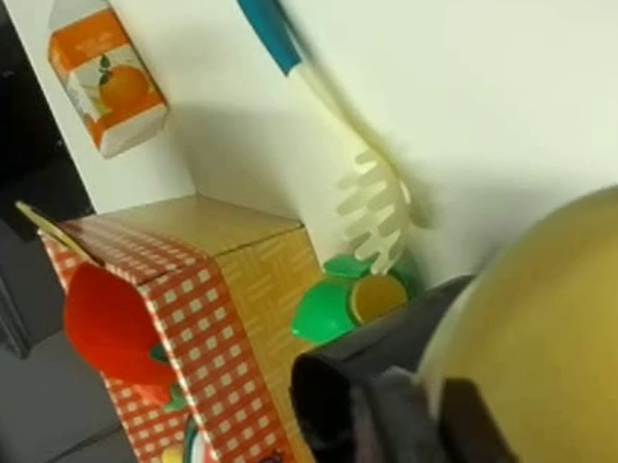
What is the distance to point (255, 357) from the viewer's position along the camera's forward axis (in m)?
0.562

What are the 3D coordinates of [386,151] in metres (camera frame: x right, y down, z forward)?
(0.031, -0.033, 0.470)

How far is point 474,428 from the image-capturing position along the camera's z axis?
15.0 centimetres

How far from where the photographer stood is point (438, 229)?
46.2 cm

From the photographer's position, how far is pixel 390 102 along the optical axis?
1.468 ft

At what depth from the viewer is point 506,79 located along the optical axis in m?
0.379

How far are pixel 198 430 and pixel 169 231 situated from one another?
4.21 inches

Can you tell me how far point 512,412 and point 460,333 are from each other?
0.015m

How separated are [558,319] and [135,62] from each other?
1.715 feet

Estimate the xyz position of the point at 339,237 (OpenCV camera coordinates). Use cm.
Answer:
(1.4, 0.3, 54.7)

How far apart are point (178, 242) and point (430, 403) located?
1.371 ft

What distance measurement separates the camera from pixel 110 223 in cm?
62.6

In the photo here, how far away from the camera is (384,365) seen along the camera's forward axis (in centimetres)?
37.5

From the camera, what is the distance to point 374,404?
0.158 metres

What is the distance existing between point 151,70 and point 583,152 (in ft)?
1.171

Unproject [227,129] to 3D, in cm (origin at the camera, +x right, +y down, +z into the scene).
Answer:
(-4.5, -5.4, 60.3)

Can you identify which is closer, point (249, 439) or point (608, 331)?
point (608, 331)

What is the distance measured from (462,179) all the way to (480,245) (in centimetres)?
2.9

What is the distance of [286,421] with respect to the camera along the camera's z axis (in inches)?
22.69
